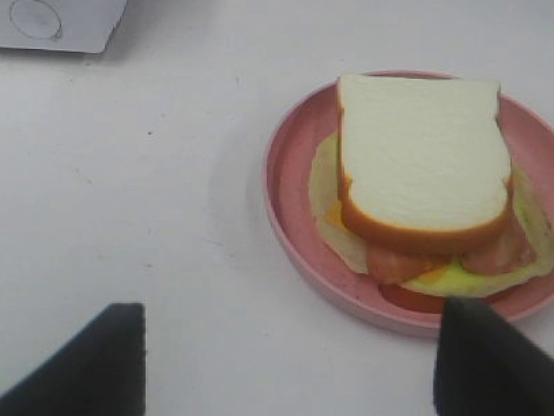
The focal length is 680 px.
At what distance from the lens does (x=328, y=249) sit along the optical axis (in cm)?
41.6

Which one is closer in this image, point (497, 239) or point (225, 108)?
point (497, 239)

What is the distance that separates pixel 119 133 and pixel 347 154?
17.8 centimetres

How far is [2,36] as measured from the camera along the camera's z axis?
20.03 inches

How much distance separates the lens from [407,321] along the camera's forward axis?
37.1 cm

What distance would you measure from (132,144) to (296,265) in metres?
0.161

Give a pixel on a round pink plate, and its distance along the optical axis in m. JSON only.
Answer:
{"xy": [290, 163], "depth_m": 0.447}

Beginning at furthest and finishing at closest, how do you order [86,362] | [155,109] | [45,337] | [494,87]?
[155,109] → [494,87] → [45,337] → [86,362]

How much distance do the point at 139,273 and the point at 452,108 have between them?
0.725ft

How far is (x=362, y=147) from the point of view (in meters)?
0.408

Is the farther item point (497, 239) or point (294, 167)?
point (294, 167)

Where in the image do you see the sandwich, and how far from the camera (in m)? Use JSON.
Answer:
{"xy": [422, 170], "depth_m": 0.398}

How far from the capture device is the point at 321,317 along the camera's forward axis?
1.323 ft

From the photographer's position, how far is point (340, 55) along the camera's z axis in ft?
1.807

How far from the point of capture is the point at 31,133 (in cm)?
48.7

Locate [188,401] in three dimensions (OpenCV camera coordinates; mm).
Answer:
(-47, 103, 370)

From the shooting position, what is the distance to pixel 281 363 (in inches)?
15.14

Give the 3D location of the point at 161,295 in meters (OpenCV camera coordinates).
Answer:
(-0.069, 0.052, 0.409)

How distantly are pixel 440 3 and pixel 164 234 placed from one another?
1.112 ft
